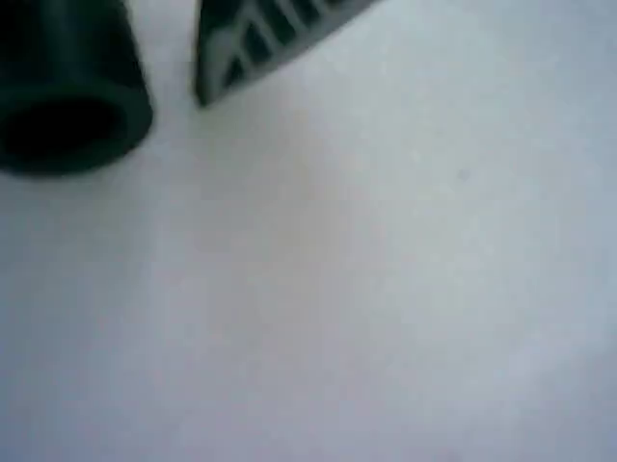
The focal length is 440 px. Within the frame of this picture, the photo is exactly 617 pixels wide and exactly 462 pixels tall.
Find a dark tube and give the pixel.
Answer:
(67, 107)

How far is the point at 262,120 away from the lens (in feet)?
0.402
